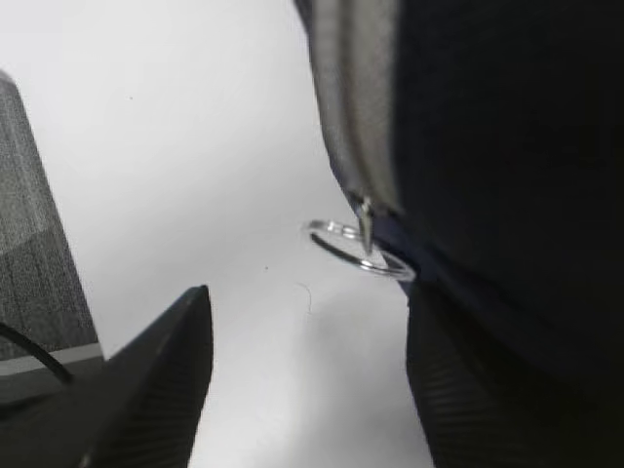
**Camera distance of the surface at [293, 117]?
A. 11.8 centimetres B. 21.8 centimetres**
B

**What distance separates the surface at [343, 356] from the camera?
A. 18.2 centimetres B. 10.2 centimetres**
A

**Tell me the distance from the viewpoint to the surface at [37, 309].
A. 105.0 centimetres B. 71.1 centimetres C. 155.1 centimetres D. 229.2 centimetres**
A

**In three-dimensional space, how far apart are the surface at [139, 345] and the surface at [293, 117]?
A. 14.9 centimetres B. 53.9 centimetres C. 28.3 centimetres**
A

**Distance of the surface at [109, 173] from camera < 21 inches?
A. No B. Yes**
B

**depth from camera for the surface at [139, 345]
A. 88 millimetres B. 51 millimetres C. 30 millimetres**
A

